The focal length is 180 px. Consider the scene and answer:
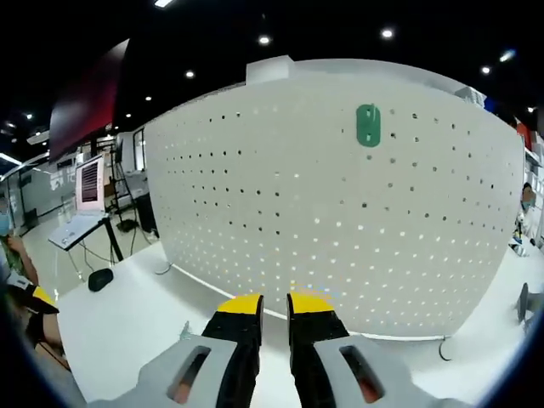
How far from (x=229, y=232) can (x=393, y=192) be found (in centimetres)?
23.2

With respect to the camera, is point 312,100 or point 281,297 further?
point 281,297

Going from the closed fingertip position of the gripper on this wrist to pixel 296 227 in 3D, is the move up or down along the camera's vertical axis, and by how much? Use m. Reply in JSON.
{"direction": "up", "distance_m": 0.034}

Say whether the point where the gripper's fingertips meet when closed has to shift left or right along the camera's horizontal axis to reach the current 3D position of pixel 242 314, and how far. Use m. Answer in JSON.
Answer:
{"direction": "left", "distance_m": 0.027}

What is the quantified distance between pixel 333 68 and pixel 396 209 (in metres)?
2.849

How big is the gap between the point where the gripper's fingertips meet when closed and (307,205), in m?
0.102

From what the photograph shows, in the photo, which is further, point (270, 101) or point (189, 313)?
point (189, 313)

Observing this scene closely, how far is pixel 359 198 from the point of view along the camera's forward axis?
0.578 ft

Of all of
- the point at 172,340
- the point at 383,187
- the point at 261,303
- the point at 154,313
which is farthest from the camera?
the point at 154,313

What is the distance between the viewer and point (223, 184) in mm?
249

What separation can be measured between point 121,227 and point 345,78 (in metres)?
3.428

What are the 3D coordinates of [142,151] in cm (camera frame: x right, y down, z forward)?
(-438.3, -193.4, 452.9)

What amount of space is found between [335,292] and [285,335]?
0.119m

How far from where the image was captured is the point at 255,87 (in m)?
0.183

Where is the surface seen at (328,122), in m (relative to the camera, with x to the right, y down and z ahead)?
(0.056, -0.091, 0.165)

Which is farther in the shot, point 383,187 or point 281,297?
point 281,297

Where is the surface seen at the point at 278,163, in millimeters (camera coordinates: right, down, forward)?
(4, -54, 204)

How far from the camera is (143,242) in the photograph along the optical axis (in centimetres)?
196.5

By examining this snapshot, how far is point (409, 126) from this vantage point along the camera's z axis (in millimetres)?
128

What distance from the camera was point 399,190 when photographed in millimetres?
154

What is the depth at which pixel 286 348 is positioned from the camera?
22.4 centimetres

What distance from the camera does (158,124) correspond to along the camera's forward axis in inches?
11.06

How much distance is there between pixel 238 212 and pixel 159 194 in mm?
229

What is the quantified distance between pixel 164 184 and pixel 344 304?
0.397 meters

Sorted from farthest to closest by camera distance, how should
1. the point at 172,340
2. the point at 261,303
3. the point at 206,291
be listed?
1. the point at 206,291
2. the point at 172,340
3. the point at 261,303

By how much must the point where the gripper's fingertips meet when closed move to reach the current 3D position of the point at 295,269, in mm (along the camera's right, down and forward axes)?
(17, 29, 115)

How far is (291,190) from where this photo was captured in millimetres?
208
